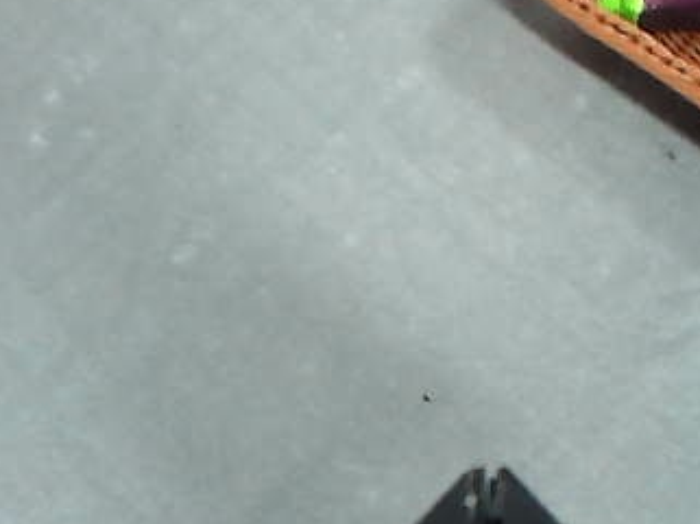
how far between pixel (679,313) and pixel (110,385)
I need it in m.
Estimated: 0.304 m.
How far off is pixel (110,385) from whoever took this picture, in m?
Approximately 0.552 m.
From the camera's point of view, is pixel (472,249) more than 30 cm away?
Yep.
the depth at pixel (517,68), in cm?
That's 58.3 cm.
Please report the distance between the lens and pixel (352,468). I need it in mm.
Estimated at 496 mm.
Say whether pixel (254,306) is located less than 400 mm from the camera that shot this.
Nope.
